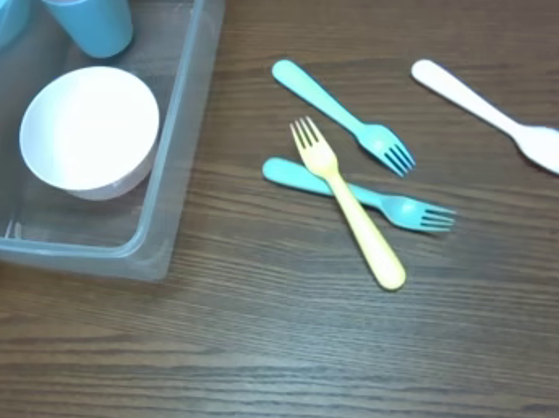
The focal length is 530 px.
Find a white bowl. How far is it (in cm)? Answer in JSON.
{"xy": [89, 128], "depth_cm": 46.7}
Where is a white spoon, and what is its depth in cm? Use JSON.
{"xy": [543, 143], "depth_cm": 41.2}
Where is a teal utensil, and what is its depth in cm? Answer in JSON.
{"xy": [376, 136], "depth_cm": 43.7}
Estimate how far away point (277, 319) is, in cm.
41.4
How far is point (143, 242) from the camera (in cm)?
34.5
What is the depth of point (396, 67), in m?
0.468
